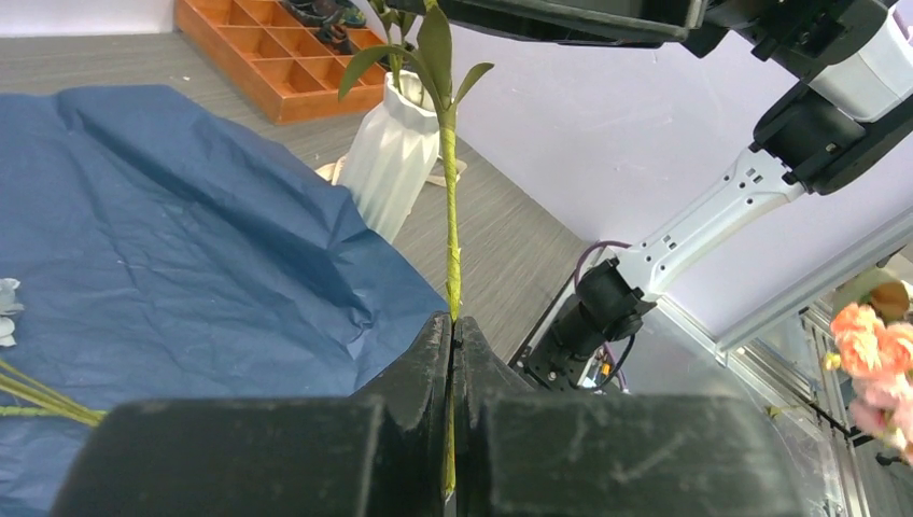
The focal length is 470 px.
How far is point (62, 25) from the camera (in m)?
0.600
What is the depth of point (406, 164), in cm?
42.8
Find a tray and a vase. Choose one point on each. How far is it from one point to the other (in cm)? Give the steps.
Tray: pixel (261, 47), depth ≈ 75.5 cm
Vase: pixel (391, 156), depth ≈ 42.4 cm
Offset in the image plane ≈ 36.3 cm
Depth offset = 75.5 - 42.4 = 33.1 cm
Distance = √(offset in the image plane² + depth offset²) = √(36.3² + 33.1²) = 49.1 cm
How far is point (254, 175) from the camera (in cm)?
47.2
